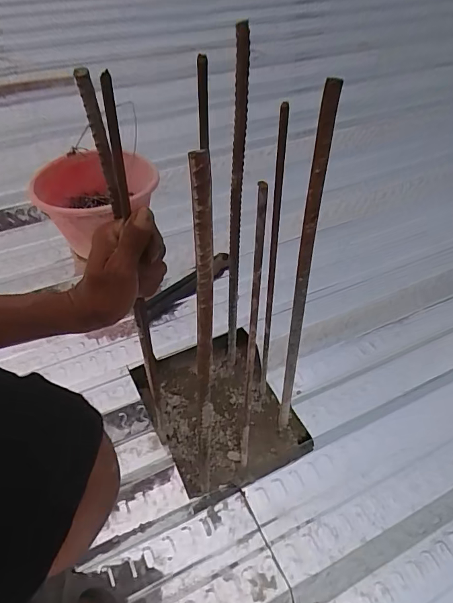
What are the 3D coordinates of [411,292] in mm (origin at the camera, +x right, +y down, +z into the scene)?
(367, -18, 851)

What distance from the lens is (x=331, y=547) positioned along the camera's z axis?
535 millimetres

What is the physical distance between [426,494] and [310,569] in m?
0.194

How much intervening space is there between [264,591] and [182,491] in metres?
0.179

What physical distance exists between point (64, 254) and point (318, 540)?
742 millimetres

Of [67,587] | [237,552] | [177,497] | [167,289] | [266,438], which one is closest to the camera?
[67,587]

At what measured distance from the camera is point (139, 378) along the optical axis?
2.433 ft

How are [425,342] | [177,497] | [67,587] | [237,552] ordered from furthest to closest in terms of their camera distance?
1. [425,342]
2. [177,497]
3. [237,552]
4. [67,587]

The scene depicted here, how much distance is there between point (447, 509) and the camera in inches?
23.57

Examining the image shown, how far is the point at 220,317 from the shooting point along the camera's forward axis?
81.1cm

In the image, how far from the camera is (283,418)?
0.682 m

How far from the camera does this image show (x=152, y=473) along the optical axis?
2.105 ft

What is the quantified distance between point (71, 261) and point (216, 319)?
0.366 meters

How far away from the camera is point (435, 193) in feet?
4.084

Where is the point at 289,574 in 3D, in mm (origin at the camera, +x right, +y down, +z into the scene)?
(75, 327, 513)

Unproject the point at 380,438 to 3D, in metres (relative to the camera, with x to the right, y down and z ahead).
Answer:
(0.228, 0.203, 0.639)

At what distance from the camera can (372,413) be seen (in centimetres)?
69.3

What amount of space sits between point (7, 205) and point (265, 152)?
0.735m

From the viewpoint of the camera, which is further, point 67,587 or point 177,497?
point 177,497

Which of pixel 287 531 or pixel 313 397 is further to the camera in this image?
pixel 313 397

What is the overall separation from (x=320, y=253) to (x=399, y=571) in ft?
2.051

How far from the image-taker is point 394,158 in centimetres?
134.9
